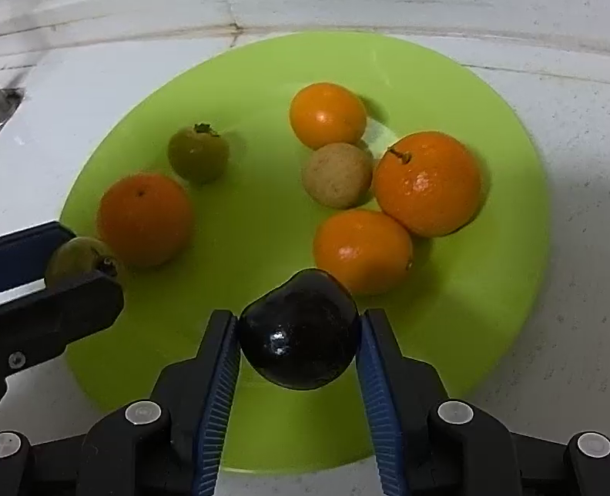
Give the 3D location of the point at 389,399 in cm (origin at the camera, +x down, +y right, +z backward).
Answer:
(2.9, 1.6, -8.5)

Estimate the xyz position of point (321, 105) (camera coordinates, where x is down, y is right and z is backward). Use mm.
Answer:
(-61, 7, -197)

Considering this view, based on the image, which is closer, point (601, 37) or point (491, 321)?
point (491, 321)

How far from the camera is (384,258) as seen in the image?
0.519ft

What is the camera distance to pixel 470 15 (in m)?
0.24

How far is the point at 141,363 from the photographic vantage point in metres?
0.17

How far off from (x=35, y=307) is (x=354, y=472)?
11.3 cm

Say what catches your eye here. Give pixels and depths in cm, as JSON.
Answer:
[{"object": "dark fruit", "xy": [299, 339], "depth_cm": 10.8}]

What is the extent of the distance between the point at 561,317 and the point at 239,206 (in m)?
0.14

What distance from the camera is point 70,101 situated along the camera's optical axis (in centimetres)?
30.7

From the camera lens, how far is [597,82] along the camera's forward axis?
0.694ft

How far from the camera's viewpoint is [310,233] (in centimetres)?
19.8

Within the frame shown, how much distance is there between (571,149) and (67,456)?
22.3 centimetres

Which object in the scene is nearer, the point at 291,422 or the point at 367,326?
the point at 367,326

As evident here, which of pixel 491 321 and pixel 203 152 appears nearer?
pixel 491 321

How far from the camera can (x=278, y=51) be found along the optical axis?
24.5 cm

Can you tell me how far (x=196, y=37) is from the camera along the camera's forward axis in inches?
12.21

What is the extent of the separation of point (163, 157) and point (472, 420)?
0.20 metres
